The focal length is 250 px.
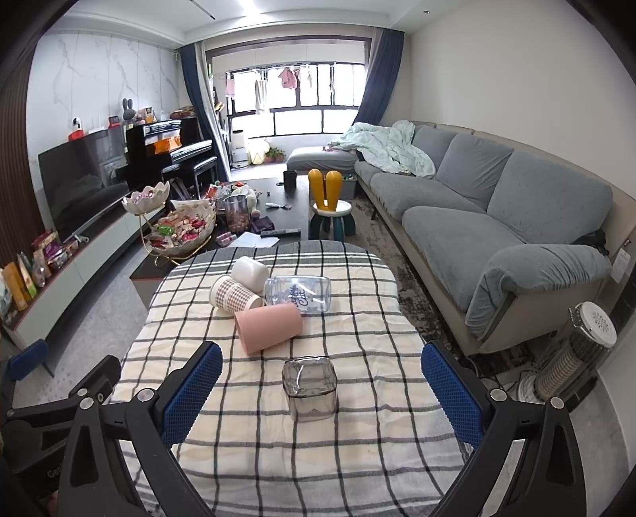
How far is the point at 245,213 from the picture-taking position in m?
0.935

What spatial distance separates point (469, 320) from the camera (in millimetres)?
645

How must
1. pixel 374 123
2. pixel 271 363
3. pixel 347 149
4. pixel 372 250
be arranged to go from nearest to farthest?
pixel 271 363 < pixel 372 250 < pixel 347 149 < pixel 374 123

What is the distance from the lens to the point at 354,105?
3832 mm

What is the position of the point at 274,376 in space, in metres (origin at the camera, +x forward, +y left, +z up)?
(0.358, 0.074, -0.161)

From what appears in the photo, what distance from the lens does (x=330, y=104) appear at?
3.802m

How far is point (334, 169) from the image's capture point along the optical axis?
237.8 centimetres

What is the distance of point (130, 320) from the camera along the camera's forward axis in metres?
1.063

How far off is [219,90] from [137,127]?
2.294 m

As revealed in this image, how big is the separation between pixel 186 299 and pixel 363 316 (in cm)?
39.3

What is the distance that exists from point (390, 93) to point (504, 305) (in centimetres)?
327.4

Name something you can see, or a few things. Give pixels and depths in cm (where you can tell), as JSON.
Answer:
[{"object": "white cup", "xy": [251, 270], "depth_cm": 49.3}, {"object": "clear printed cup", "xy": [299, 294]}, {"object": "small heater", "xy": [576, 357]}, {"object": "grey sofa", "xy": [476, 215], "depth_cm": 112.3}, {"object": "pink cup", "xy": [268, 329], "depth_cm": 37.4}, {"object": "grey clear square cup", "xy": [309, 389]}]

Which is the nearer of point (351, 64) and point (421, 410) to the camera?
point (421, 410)

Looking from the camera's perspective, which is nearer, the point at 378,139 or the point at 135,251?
the point at 135,251

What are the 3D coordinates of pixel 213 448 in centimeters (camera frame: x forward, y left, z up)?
(24.9, 14.8, -24.0)

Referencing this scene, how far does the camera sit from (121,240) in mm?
1445

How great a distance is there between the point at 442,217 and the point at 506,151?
2.580 feet

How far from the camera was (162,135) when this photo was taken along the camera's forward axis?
1.982 metres
